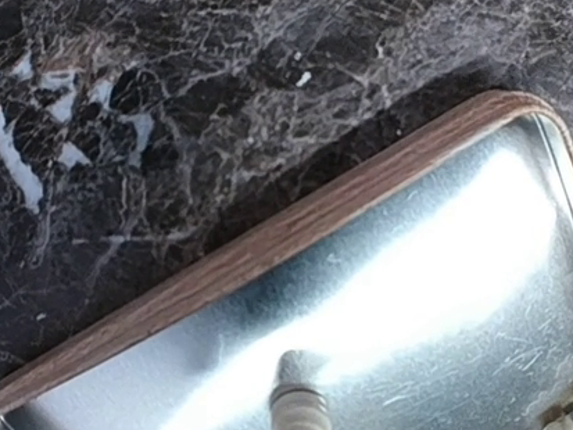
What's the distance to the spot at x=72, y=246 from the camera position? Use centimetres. 10.4 cm or so.
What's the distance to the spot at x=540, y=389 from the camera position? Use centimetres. 12.3 cm or so.
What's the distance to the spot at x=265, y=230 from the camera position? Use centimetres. 9.6 cm or so.
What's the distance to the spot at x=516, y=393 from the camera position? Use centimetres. 12.3 cm or so.
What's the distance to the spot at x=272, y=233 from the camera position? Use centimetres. 9.5 cm or so.
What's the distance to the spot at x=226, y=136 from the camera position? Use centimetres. 9.8 cm or so.
